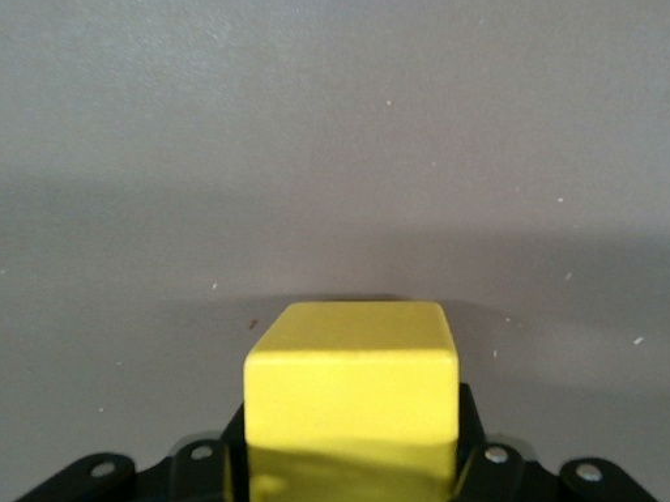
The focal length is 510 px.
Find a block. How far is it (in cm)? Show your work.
Pixel: (353, 381)
Edges: (246, 420), (456, 420)
Size in pixels = 456 - 246 = 210 px
True size ~ 4.9 cm
Distance from the camera = focal length * true size / size in pixels = 510 * 4.9 / 210 = 11.9 cm
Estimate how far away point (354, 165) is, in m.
0.173
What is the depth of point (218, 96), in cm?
17.1
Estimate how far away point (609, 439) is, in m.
0.185
